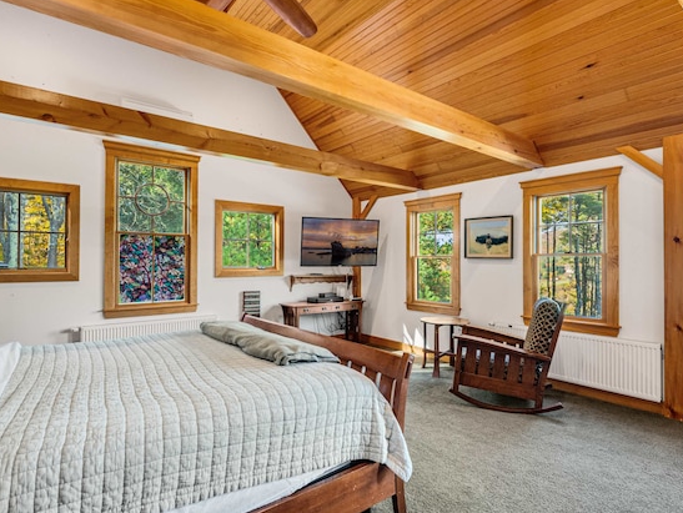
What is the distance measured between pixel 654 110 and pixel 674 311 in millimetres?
1741

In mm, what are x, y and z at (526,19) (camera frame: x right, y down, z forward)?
(1470, -1897, 3111)

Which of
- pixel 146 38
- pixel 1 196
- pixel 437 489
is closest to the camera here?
pixel 146 38

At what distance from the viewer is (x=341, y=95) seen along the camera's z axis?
8.08ft

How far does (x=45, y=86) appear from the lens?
3.76 m

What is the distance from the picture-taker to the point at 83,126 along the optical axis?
296 centimetres

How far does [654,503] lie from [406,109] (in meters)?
2.81

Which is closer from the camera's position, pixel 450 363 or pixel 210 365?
pixel 210 365

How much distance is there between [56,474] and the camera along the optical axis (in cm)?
108

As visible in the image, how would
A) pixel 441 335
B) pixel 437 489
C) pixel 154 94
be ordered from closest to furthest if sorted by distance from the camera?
pixel 437 489, pixel 154 94, pixel 441 335

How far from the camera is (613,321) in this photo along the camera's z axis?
3.83 m

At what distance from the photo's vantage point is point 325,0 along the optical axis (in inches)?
140

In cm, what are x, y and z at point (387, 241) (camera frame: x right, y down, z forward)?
(71, -23, 602)

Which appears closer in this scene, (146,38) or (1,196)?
(146,38)

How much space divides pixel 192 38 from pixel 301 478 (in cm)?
211

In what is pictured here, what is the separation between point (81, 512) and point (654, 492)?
2.86 meters

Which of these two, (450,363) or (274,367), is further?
(450,363)

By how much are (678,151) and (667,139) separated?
14 centimetres

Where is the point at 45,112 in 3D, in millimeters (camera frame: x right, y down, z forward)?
(-2275, -1102, 2797)

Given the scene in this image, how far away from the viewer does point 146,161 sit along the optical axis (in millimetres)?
4381

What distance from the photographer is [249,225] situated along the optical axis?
208 inches

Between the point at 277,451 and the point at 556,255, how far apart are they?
12.6 ft

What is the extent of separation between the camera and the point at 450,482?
7.54 feet
